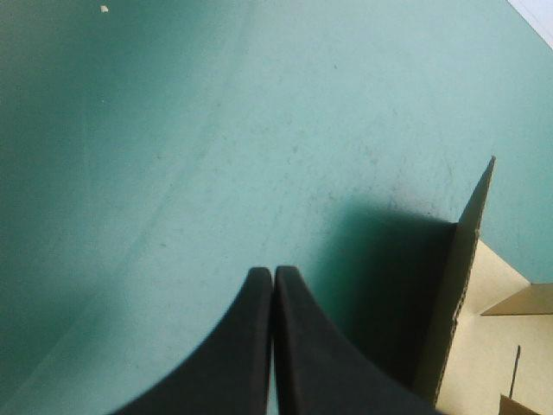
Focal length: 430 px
The spot at pixel [81, 344] has a depth from the camera of 22 cm.
The spot at pixel [488, 258] has a depth from the camera of 39 cm.
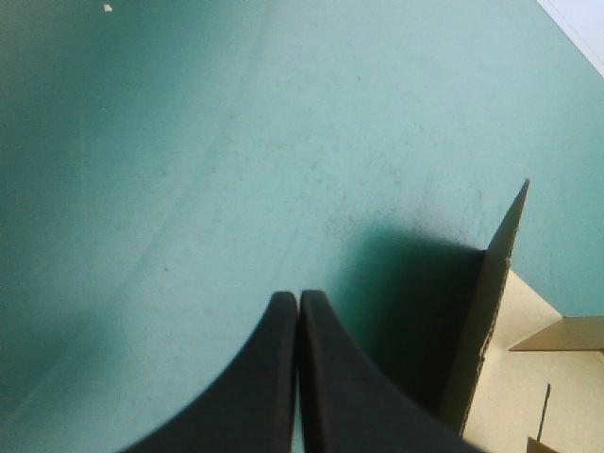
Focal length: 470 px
The spot at pixel [179, 162] has a depth from the camera of 26 cm.
The spot at pixel [371, 299] has a depth from the camera of 31 cm.
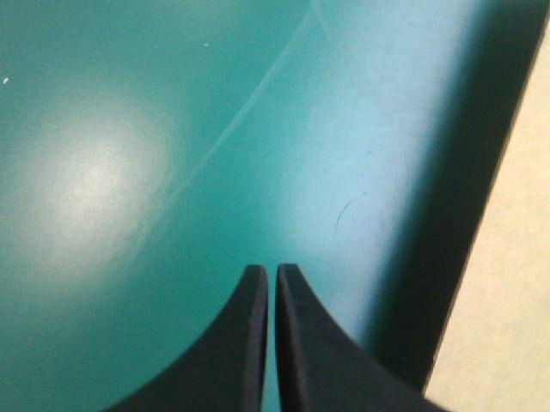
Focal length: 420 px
The spot at pixel [310, 39] has a depth from the camera of 22 cm.
The spot at pixel [372, 310] has a depth from the camera of 21 cm.
